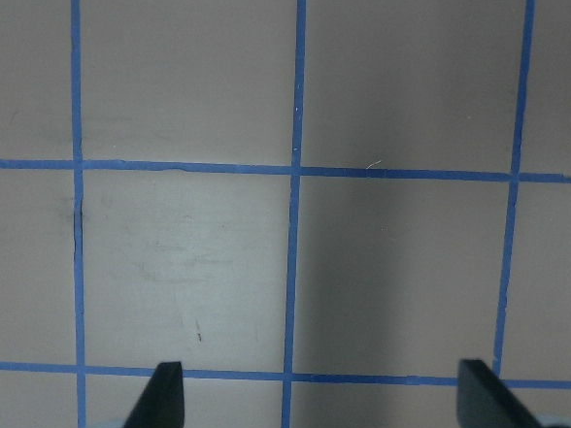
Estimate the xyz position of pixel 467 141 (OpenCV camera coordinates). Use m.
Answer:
(0.199, -0.080, 0.491)

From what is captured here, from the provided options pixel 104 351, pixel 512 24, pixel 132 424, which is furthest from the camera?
pixel 104 351

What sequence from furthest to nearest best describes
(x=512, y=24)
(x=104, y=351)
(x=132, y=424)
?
1. (x=104, y=351)
2. (x=512, y=24)
3. (x=132, y=424)

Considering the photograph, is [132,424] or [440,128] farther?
[440,128]

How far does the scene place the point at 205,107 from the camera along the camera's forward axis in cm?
48.8

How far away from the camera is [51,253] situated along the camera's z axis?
509mm

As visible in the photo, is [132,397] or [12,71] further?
[132,397]

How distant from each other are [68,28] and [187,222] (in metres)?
0.24

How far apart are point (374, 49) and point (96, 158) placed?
32.6 cm

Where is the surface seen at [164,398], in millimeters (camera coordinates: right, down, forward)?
(-34, 51, 126)

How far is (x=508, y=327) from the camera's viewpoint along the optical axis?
0.52 m

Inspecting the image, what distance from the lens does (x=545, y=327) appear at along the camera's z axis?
0.52 metres

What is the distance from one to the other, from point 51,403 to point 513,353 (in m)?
0.54

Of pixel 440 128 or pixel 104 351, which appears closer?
pixel 440 128

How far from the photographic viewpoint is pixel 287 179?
49.8 centimetres

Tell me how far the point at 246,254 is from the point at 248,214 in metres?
0.05

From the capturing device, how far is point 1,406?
0.53 meters

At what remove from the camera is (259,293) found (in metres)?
0.51

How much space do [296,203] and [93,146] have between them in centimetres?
23.3

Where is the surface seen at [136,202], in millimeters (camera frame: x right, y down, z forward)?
(-167, -13, 502)

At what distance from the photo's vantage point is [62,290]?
515 mm

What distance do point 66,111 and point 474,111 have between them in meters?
0.45

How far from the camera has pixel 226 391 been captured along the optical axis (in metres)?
0.53
